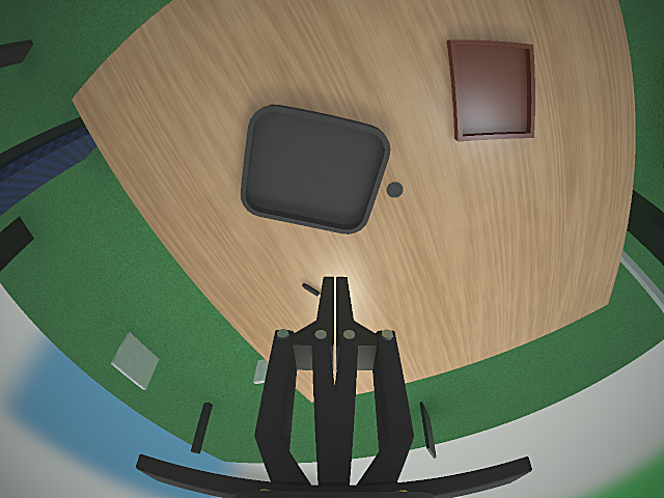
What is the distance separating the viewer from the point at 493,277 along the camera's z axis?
1.744ft

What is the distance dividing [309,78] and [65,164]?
1538 millimetres

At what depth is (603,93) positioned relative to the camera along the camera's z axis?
1.004ft

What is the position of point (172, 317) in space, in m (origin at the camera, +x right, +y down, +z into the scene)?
(-1.230, 0.533, 2.030)

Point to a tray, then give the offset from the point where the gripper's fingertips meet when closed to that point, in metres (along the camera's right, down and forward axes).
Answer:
[312, 168], offset (-0.029, -0.137, 0.265)

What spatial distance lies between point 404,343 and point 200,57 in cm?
67.6

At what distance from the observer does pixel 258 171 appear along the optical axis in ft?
1.382

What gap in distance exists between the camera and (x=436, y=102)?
0.358m

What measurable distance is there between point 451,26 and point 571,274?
0.575 metres

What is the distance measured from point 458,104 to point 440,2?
0.480 feet

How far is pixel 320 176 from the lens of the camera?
16.74 inches

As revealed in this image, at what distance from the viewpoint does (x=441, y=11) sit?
0.284 m

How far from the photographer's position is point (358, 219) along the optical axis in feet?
1.523

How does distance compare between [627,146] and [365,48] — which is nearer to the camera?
[365,48]

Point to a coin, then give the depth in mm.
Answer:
(394, 190), 435 mm

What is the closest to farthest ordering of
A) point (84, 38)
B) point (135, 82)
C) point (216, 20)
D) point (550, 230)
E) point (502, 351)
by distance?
1. point (216, 20)
2. point (135, 82)
3. point (550, 230)
4. point (502, 351)
5. point (84, 38)

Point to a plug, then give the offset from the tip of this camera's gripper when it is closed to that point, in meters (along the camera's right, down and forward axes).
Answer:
(311, 289), offset (-0.039, 0.054, 0.390)

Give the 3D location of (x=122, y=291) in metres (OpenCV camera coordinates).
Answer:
(-1.622, 0.326, 1.898)

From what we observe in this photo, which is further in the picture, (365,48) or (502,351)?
(502,351)

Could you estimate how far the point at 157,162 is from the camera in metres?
0.412
